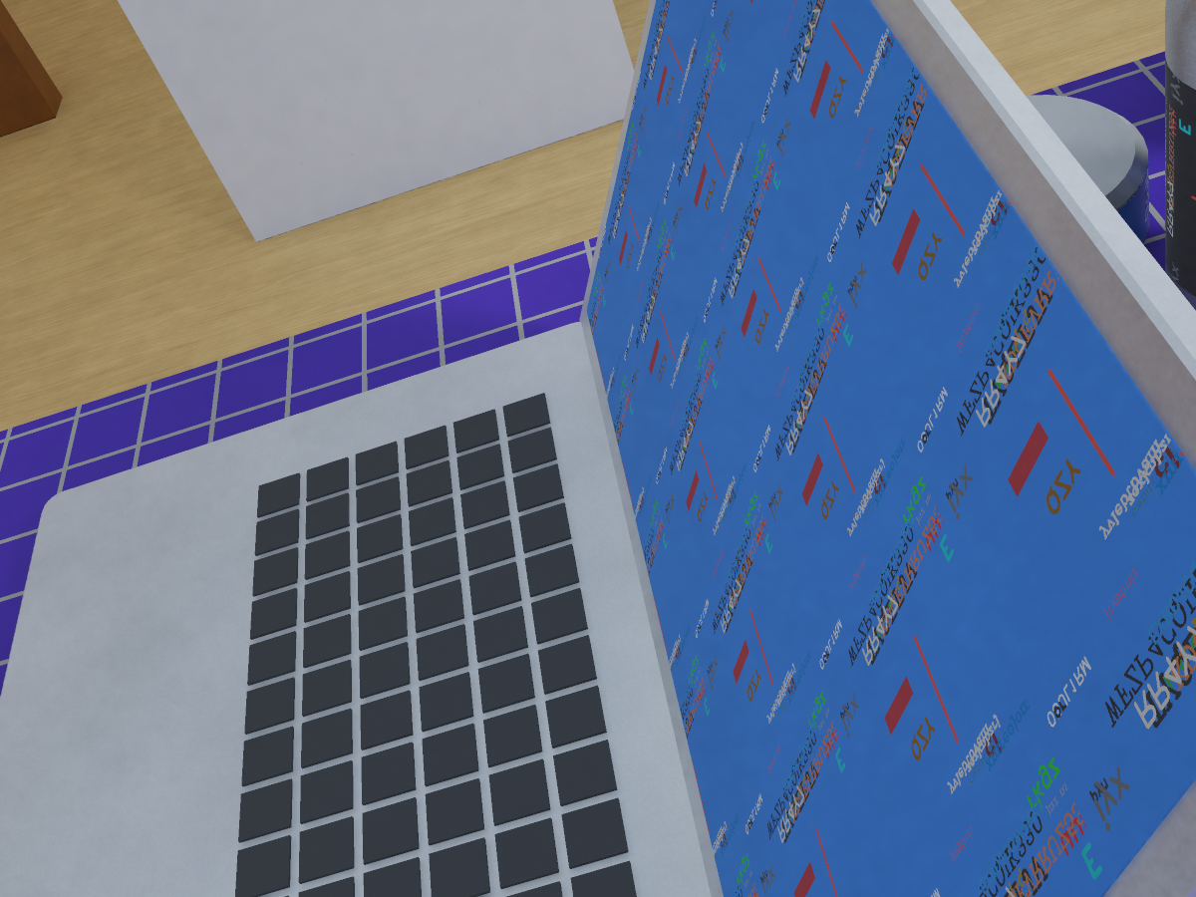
> Which of these two is further from the camera: the surface at 123,514, the surface at 85,102?
surface at 85,102
> Compute the depth of the surface at 2,560 in camera coordinates. Give it in centimeters. Roughly is fine. Just the number.
53
> Checking: how far is the surface at 316,705 from my camera right now? Give it in centimeters. Roughly is fine. Just the number.
42
> Let me know the depth of the surface at 70,873. Give it in centimeters. Roughly is fine. Just the number.
40
